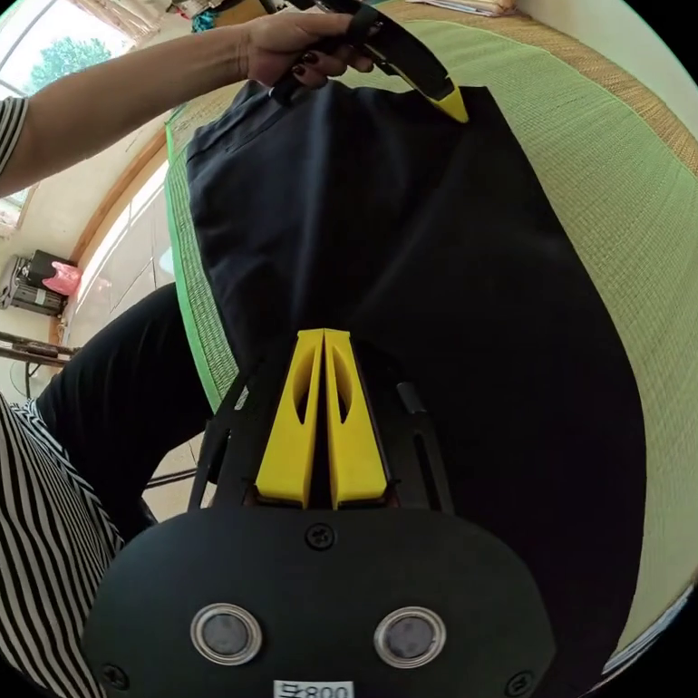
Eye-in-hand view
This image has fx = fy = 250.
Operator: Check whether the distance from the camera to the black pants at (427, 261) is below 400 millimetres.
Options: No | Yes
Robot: Yes
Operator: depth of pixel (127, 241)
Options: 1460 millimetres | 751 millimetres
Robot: 1460 millimetres
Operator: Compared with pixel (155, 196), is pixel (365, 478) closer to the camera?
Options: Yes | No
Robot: Yes
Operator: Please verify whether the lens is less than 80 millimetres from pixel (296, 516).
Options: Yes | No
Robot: Yes
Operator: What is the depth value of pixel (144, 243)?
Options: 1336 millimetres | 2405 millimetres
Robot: 1336 millimetres
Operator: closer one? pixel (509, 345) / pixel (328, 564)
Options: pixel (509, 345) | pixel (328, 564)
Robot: pixel (328, 564)
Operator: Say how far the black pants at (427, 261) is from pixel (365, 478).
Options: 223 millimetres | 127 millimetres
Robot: 127 millimetres
